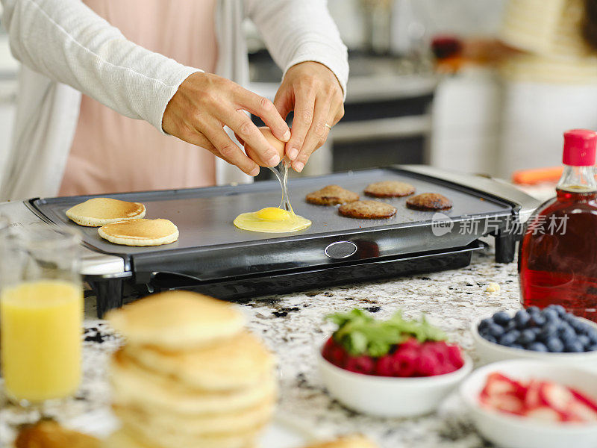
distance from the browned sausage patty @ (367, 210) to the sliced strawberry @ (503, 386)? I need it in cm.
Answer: 44.1
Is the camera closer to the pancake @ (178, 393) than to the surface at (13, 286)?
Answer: yep
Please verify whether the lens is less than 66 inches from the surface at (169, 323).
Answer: yep
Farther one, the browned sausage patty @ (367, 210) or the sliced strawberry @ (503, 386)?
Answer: browned sausage patty
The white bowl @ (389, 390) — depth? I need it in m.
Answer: 0.827
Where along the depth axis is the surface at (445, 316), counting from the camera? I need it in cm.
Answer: 106.3
